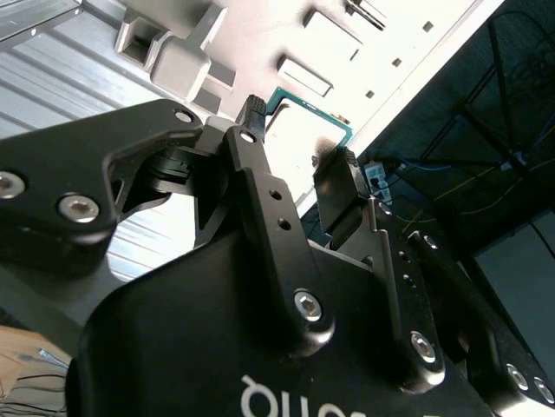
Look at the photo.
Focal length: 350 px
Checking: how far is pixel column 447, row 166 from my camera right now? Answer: roughly 1.32 metres
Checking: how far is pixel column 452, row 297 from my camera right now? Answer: roughly 0.11 metres
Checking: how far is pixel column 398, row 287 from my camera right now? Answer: roughly 0.09 metres
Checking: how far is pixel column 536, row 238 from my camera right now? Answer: roughly 1.12 metres
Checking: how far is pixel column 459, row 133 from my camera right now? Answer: roughly 1.31 metres
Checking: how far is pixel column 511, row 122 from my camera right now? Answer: roughly 1.03 metres
